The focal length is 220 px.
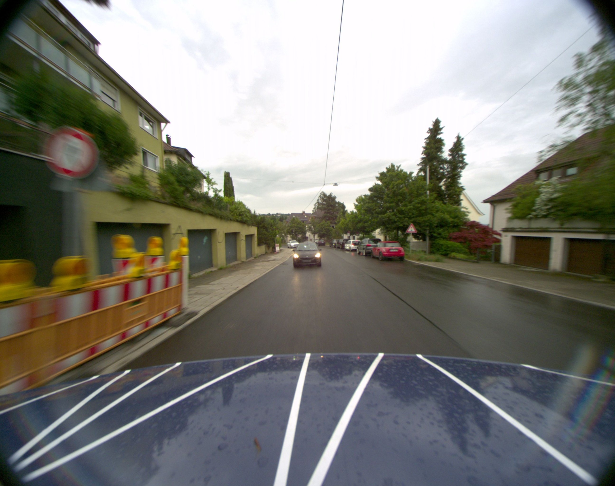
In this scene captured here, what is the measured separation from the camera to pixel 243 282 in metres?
8.80

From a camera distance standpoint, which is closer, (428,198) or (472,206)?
(428,198)

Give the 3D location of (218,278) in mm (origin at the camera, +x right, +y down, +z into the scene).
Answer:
(-4031, 1489, 9692)

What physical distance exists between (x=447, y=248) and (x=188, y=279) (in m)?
19.1

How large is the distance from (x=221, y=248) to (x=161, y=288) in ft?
29.4

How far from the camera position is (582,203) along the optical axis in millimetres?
8294

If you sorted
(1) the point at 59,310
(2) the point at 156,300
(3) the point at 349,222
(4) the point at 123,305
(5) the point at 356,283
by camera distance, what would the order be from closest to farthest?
(1) the point at 59,310 → (4) the point at 123,305 → (2) the point at 156,300 → (5) the point at 356,283 → (3) the point at 349,222

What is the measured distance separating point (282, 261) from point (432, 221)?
555 inches

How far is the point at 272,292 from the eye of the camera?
283 inches

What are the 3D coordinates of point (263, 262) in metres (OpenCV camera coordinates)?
(-3.45, 1.31, 16.56)

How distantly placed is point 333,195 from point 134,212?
61134 mm

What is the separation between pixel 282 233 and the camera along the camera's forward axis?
75481 millimetres

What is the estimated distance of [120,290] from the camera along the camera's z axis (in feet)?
9.87

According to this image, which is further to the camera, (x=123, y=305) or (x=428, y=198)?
(x=428, y=198)

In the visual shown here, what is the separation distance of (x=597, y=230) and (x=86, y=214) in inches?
754

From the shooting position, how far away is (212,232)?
38.7 ft

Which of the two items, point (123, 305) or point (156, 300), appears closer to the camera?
point (123, 305)

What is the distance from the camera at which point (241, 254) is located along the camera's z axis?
15806 millimetres

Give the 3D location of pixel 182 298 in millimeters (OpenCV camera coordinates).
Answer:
(-2433, 1021, 4173)

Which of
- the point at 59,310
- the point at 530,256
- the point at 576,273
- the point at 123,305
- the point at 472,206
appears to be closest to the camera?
the point at 59,310

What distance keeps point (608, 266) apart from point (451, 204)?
1301 cm

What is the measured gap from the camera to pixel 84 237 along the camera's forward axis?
5040 millimetres

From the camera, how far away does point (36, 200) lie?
12.9 feet
